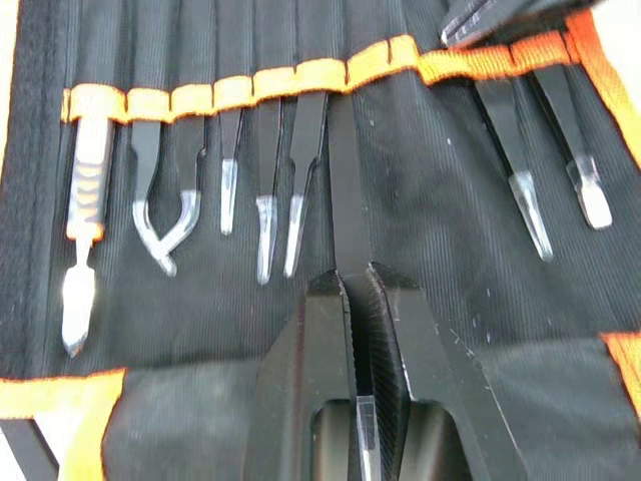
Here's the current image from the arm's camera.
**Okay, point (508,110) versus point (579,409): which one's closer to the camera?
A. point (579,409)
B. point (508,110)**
A.

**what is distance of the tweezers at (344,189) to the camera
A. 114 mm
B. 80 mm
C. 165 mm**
A.

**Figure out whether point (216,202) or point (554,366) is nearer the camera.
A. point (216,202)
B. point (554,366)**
B.

